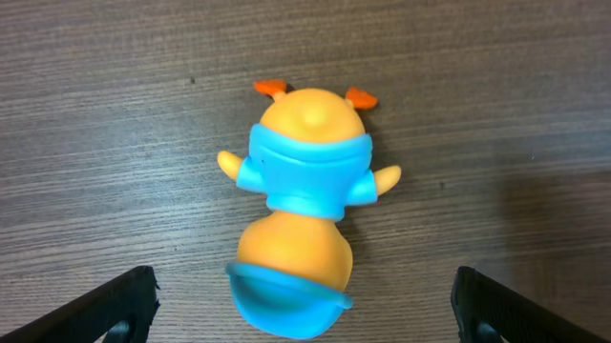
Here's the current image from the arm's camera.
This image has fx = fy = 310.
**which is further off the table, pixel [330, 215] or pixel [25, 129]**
pixel [330, 215]

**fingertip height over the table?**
65 millimeters

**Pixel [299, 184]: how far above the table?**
41 millimeters

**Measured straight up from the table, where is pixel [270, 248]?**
43 millimeters

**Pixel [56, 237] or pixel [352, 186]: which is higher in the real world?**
pixel [352, 186]

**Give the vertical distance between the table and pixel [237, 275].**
44 millimeters

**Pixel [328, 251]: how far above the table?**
37 millimeters

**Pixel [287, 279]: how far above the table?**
51 millimeters

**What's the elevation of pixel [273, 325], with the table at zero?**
42 millimeters

